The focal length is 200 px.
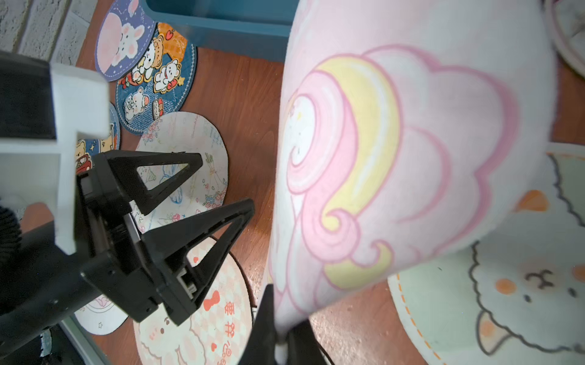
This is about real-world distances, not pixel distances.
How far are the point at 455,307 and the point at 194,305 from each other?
0.614ft

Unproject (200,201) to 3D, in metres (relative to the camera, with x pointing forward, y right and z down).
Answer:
(0.248, -0.101, 0.024)

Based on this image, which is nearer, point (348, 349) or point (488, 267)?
point (488, 267)

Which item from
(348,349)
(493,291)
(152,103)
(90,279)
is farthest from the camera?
(152,103)

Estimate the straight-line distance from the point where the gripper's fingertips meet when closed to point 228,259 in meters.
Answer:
0.15

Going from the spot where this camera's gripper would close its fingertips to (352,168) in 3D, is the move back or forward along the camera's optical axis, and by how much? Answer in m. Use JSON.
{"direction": "back", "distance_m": 0.035}

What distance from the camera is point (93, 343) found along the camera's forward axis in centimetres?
29.5

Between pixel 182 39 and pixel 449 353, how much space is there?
1.402ft

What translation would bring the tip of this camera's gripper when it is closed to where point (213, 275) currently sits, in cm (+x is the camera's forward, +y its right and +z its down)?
(6.1, -5.4, 1.7)

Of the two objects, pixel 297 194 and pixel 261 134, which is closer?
pixel 297 194

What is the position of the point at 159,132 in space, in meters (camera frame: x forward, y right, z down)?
(0.288, -0.174, -0.062)

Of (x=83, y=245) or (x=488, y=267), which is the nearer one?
(x=83, y=245)

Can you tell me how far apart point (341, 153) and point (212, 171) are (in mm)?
211

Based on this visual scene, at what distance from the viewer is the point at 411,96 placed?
0.173ft

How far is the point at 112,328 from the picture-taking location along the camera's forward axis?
11.03 inches

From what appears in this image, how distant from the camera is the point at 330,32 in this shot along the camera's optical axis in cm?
6.6

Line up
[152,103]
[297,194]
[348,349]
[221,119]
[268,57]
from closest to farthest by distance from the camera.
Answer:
1. [297,194]
2. [348,349]
3. [268,57]
4. [221,119]
5. [152,103]

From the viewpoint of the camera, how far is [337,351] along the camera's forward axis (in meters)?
0.17

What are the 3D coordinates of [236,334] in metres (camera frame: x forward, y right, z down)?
(0.211, -0.048, 0.148)

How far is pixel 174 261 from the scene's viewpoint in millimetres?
129

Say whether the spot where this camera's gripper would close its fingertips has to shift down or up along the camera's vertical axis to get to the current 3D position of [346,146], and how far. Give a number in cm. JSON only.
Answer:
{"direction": "up", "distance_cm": 6.0}

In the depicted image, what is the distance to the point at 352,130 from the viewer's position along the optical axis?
0.195 feet

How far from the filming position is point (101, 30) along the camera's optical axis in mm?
380

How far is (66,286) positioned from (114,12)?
1.524 feet

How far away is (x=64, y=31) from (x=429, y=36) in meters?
0.69

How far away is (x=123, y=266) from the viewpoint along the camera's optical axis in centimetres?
11.7

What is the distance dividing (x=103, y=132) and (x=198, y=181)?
0.15 m
